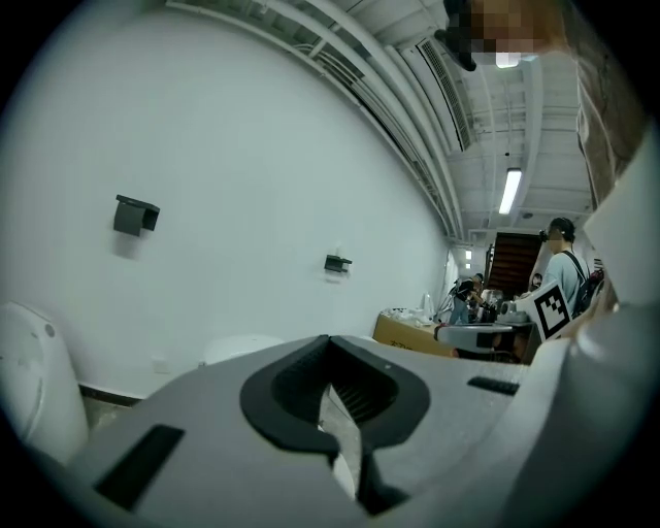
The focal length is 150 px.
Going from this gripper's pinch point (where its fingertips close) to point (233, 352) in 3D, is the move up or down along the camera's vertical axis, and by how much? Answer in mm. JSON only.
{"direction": "down", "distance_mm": 277}

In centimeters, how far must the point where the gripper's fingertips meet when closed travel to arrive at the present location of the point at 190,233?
79.1

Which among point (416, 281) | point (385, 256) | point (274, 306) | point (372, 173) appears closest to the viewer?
point (274, 306)

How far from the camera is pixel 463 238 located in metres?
3.599

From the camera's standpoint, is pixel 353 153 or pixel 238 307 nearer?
pixel 238 307

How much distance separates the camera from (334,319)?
1.182m

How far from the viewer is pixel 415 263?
2.201 metres

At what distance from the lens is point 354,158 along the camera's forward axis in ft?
3.866

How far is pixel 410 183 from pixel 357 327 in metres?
2.072

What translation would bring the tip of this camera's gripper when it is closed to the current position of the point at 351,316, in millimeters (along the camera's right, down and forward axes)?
(186, 430, 1195)

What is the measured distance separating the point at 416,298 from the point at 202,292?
2.774m

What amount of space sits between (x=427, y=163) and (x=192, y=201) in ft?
7.728

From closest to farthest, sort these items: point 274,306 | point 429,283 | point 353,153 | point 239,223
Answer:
point 239,223, point 274,306, point 353,153, point 429,283

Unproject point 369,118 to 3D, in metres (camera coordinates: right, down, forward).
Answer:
(0.398, -1.395, 1.175)

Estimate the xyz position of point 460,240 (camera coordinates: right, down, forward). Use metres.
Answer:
(3.886, -0.591, 3.780)

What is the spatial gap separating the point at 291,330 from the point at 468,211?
13.908 feet

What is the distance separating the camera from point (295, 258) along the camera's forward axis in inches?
36.33

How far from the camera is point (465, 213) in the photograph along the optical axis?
2.899 m

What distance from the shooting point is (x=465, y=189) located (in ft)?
7.134

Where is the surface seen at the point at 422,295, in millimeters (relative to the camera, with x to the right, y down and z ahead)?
(1752, 653, 2630)

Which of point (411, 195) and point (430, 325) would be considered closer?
point (430, 325)

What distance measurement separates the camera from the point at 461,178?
1995 millimetres

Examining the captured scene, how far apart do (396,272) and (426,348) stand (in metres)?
0.908

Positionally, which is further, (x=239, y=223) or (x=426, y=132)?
(x=426, y=132)

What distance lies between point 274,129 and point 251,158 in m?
0.259

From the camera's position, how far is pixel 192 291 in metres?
0.579

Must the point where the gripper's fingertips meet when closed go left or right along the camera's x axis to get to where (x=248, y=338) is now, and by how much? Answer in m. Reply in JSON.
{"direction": "left", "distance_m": 0.350}
